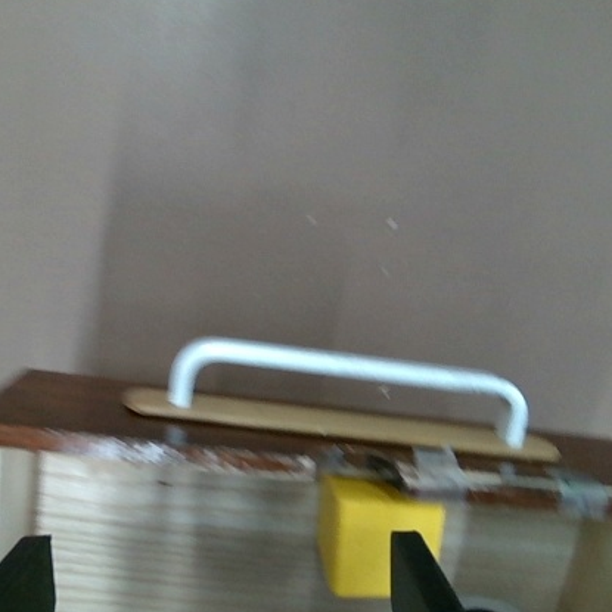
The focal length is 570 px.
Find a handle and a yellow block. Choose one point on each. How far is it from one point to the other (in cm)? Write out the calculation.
Handle: pixel (207, 351), depth ≈ 25.3 cm
Yellow block: pixel (362, 510), depth ≈ 24.1 cm
Gap in the image plane ≈ 9.4 cm
Depth gap = 25.3 − 24.1 = 1.2 cm
Straight-line distance = √(gap in the image plane² + depth gap²) = √(9.4² + 1.2²) = 9.5 cm
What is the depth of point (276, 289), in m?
0.397
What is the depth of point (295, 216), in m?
0.385
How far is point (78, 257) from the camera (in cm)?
38.5
